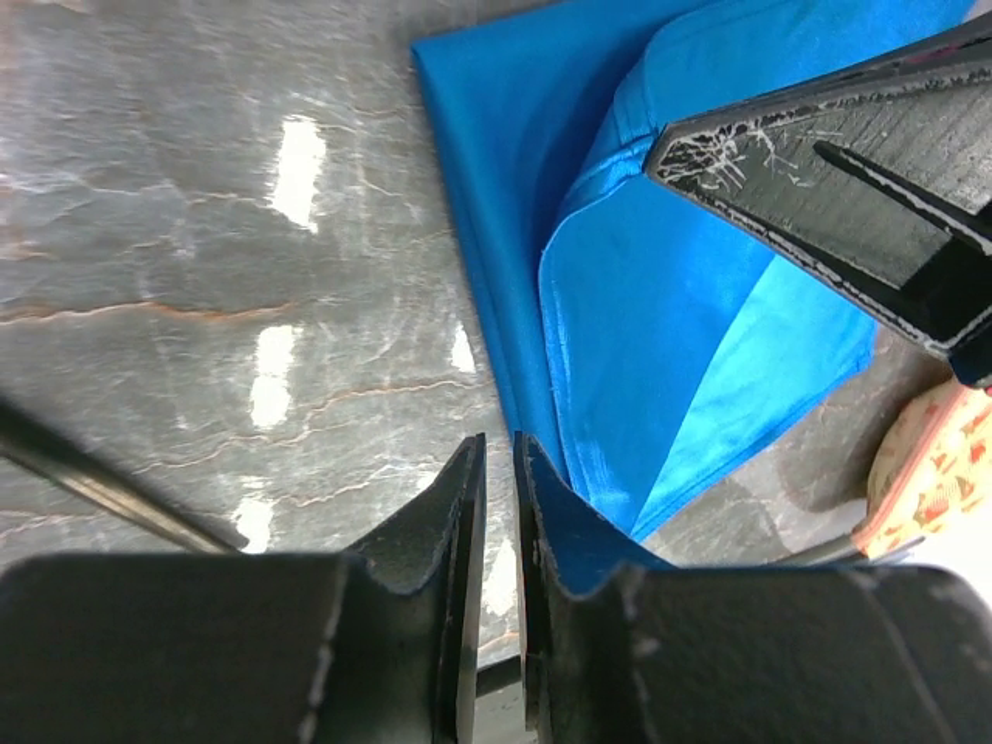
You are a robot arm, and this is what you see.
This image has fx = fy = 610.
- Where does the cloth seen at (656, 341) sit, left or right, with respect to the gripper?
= right
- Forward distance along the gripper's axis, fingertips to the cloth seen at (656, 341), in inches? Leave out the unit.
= 3.2
